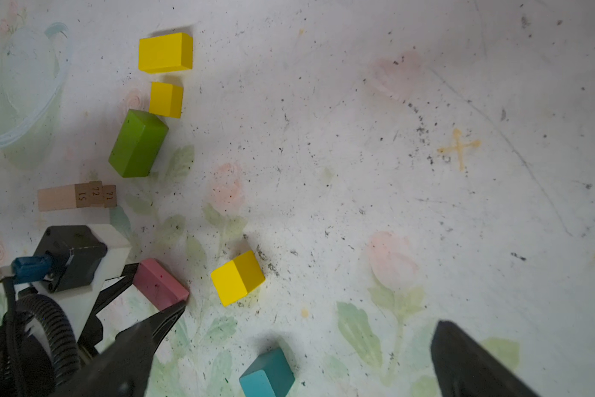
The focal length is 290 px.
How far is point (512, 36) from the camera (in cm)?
18.4
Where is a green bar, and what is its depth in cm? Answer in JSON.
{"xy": [138, 144], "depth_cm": 28.8}
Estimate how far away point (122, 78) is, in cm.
33.6
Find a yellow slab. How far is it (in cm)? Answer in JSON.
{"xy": [165, 52], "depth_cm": 28.6}
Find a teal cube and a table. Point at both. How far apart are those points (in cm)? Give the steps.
Teal cube: at (267, 380), depth ≈ 23.2 cm
Table: at (334, 124), depth ≈ 23.3 cm
Difference in the image plane ≈ 19.9 cm
Depth difference = 23.3 - 23.2 = 0.1 cm
Total distance = sqrt(difference in the image plane^2 + depth difference^2) = sqrt(19.9^2 + 0.1^2) = 19.9 cm
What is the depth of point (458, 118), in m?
0.197
